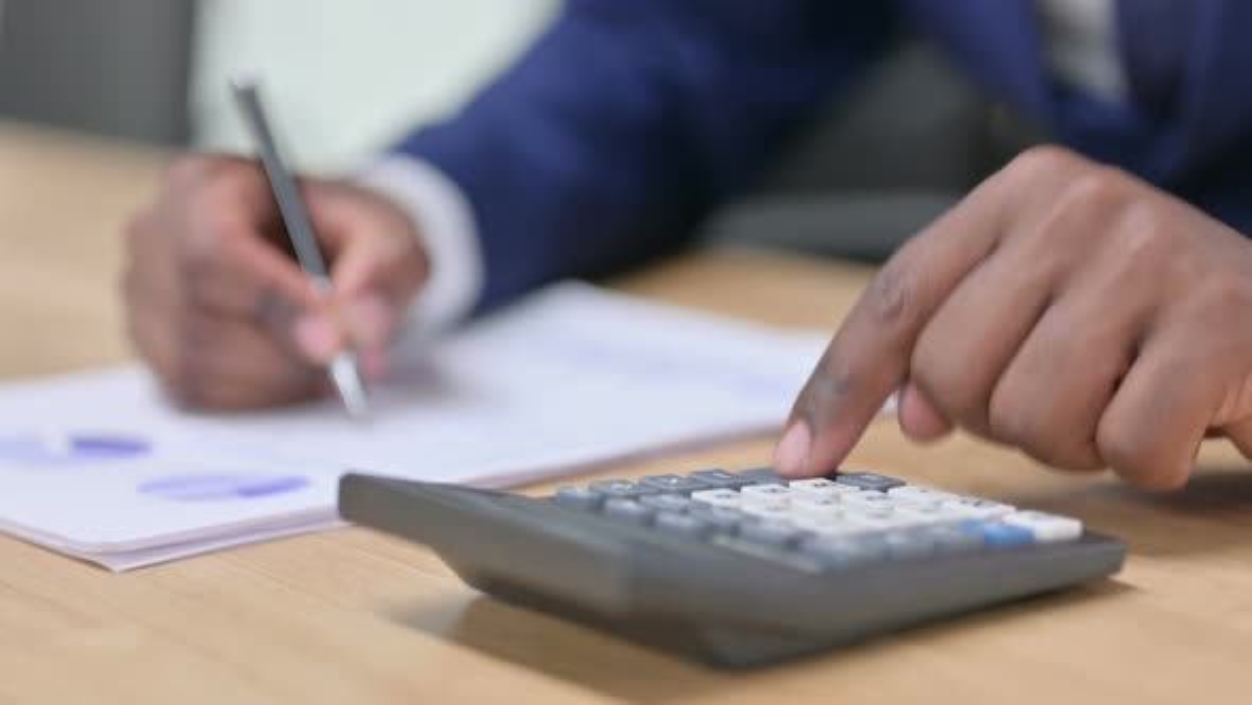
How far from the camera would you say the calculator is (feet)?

2.3 ft

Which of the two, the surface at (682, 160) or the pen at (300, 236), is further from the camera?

the surface at (682, 160)

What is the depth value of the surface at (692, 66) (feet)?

4.5 ft

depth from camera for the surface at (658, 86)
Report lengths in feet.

4.4 ft

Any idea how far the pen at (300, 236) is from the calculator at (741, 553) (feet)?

1.1 ft

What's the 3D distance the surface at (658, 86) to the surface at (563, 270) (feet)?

0.5 ft

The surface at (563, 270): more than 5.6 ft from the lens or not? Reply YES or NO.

NO

